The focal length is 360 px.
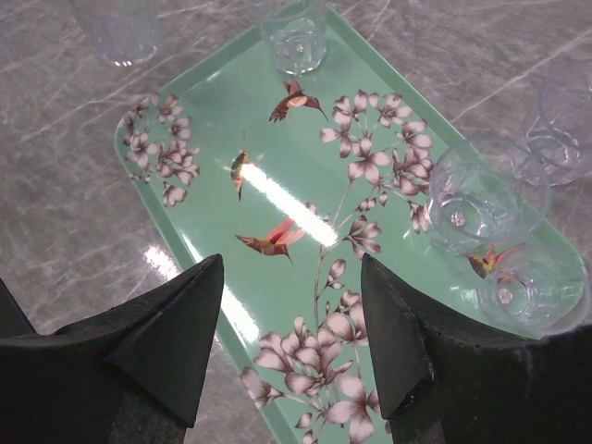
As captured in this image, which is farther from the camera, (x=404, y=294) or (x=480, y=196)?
(x=480, y=196)

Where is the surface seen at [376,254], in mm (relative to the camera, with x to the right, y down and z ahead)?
(71, 34, 352)

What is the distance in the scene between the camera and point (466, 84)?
15.49 inches

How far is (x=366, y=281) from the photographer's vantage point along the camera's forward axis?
0.133 metres

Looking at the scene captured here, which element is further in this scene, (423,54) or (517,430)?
(423,54)

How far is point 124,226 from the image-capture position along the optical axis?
1.352 ft

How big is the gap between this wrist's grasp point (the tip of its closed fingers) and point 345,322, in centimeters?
20.9

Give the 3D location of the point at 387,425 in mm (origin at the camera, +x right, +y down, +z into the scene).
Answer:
(23, 57, 100)

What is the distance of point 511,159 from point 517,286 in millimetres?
127

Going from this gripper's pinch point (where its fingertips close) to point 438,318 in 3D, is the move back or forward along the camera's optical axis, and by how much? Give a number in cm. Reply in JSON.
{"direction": "back", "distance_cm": 6.7}

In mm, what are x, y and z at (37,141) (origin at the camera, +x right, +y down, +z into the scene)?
(-347, -102, 470)

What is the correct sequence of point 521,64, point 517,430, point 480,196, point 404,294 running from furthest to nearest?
point 521,64 → point 480,196 → point 404,294 → point 517,430

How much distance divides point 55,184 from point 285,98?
302 millimetres

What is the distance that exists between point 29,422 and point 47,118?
54.9 cm

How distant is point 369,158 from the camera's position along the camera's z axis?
38.1 cm

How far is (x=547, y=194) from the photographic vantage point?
13.30 inches

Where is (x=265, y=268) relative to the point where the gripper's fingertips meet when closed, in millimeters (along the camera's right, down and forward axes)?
(-33, 30, 217)

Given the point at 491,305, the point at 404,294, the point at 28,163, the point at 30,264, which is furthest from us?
the point at 28,163

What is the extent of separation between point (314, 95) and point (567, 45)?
10.90 inches

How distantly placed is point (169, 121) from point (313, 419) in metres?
0.361

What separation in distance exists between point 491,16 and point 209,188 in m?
0.377

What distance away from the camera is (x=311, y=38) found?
41.2 centimetres

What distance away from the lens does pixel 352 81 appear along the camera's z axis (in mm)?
413

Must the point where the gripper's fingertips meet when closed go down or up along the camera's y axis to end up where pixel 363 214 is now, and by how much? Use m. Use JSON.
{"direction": "up", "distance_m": 0.024}

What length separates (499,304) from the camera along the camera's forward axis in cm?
31.4

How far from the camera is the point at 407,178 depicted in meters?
0.369

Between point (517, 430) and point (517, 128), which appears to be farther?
point (517, 128)
